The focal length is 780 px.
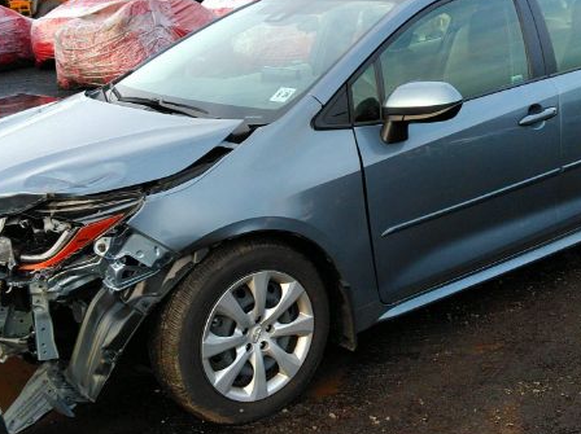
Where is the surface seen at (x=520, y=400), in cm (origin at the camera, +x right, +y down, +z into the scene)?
(95, 76, 323)

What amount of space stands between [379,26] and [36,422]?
7.12ft

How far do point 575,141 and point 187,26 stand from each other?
10275 millimetres

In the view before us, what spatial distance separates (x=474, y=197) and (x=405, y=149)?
0.48 meters

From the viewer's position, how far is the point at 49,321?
2790mm

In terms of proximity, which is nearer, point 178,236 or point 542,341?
point 178,236

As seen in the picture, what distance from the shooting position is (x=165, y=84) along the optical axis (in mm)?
3919

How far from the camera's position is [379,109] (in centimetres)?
335

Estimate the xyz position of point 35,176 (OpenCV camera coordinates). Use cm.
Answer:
(-94, -15, 289)

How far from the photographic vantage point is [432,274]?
3.55 meters

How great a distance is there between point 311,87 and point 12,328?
4.99ft

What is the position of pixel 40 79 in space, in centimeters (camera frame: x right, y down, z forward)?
(-464, -256, 1454)

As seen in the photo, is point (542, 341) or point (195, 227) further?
point (542, 341)

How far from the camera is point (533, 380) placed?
3.38 meters

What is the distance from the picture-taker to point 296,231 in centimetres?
304

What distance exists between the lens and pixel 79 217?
2.84 meters

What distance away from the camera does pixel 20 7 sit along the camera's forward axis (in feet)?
81.6

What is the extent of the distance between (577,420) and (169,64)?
2.65 m

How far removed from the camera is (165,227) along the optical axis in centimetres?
279

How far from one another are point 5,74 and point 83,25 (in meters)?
4.36

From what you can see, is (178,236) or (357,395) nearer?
(178,236)
